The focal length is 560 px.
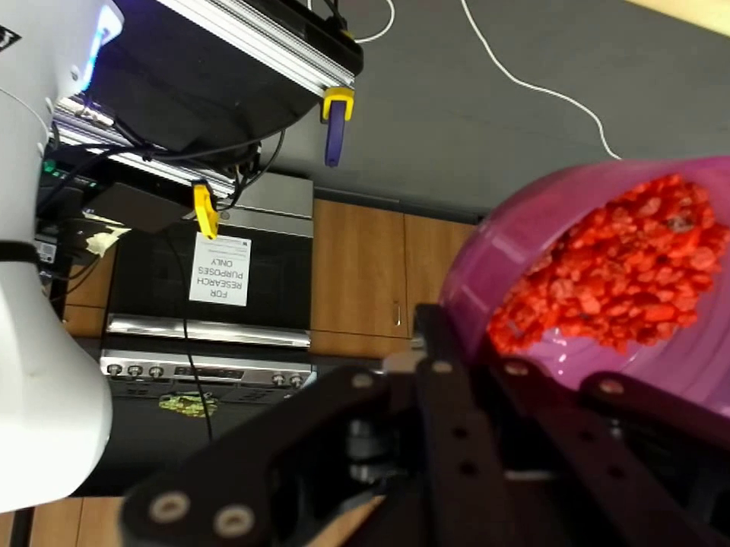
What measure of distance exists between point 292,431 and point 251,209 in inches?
91.42

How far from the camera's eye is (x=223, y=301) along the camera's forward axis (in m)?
2.16

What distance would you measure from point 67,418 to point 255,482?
0.30m

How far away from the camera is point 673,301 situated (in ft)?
0.65

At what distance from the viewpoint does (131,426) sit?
2.09m

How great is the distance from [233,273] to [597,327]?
6.942 ft

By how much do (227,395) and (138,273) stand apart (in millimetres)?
586

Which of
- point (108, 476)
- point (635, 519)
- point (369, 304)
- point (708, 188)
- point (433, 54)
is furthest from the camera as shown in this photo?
point (369, 304)

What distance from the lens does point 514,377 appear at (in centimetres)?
12.3

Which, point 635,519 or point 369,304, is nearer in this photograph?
point 635,519

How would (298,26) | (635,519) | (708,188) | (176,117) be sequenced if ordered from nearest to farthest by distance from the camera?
(635,519), (708,188), (298,26), (176,117)

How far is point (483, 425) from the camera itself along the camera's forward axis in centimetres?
9.8

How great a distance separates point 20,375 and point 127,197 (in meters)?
0.47

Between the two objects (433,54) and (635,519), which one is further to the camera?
(433,54)

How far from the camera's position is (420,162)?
2.38m

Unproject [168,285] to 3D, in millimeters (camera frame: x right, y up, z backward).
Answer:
(-758, -45, -2125)

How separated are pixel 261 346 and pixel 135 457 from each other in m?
0.62

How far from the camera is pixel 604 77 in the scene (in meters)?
1.86

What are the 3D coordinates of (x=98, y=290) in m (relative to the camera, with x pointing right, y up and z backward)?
(-0.968, -0.062, -1.994)

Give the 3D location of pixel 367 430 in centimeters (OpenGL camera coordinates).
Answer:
(0.0, -3.3, -11.9)

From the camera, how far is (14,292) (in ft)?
1.11

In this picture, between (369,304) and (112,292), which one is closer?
(112,292)

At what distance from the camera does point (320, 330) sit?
7.354ft
